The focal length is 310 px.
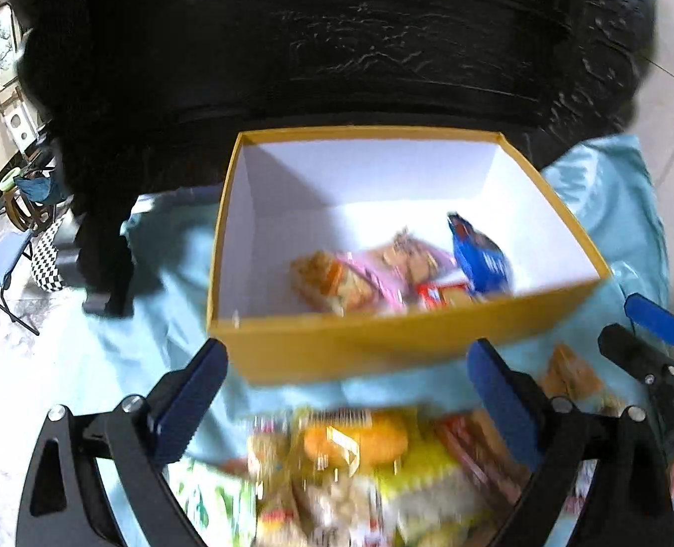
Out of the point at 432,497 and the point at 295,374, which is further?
the point at 295,374

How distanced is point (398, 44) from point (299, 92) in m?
0.134

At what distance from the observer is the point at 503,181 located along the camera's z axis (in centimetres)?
33.9

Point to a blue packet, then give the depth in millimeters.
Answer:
(483, 259), 278 millimeters

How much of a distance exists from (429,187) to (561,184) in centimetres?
20.5

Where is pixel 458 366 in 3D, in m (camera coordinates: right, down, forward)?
(0.116, 0.092, 0.270)

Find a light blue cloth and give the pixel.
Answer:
(610, 217)

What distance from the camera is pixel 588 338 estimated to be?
28.0cm

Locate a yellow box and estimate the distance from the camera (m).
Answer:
(346,346), 0.191 m

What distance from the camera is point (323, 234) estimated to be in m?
0.364

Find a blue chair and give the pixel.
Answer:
(7, 272)

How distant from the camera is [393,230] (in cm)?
36.9

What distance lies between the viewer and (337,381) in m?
0.259

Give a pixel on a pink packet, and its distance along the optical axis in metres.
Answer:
(381, 277), 0.295 metres

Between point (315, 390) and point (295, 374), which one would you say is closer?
point (295, 374)

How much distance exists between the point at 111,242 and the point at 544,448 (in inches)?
14.93

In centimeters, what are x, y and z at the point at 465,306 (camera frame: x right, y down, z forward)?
(7.7, 2.1, 17.2)

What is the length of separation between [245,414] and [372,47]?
0.404 metres

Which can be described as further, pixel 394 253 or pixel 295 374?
pixel 394 253

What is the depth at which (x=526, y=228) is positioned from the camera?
0.311m

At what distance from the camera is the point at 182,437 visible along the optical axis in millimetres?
73

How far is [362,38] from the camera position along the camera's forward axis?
273mm
